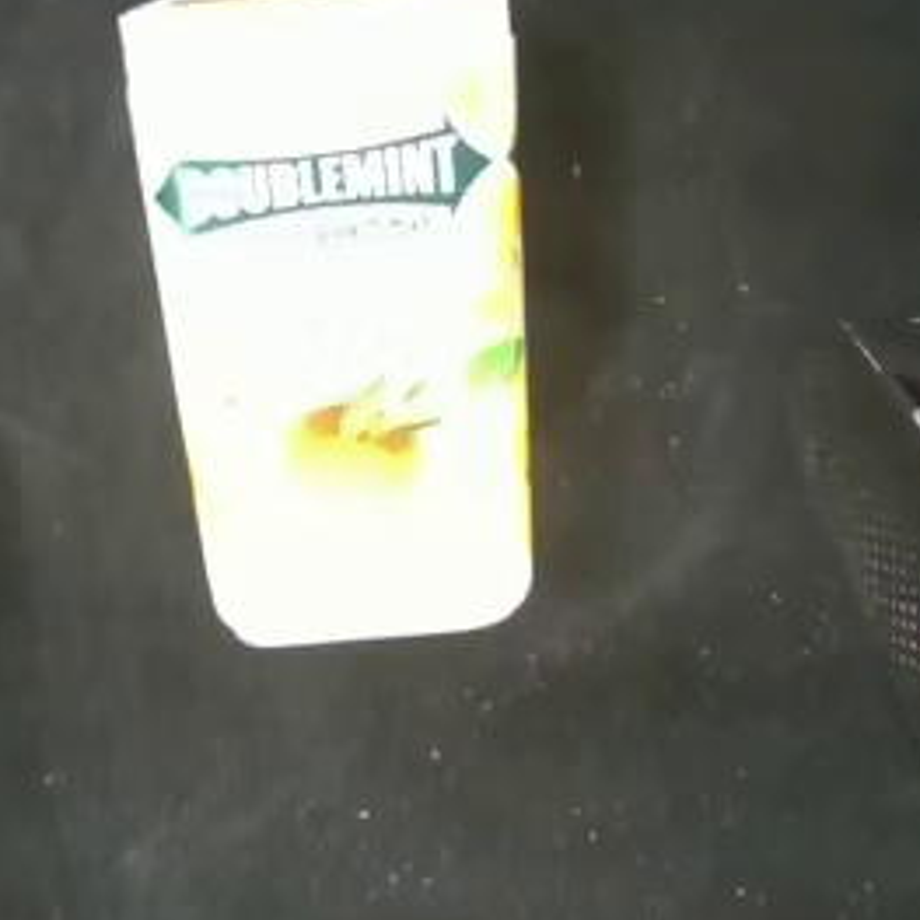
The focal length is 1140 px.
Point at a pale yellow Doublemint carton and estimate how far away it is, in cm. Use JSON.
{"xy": [320, 89], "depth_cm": 11.5}
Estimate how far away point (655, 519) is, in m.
0.175
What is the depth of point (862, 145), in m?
0.151
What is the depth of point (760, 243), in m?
0.157
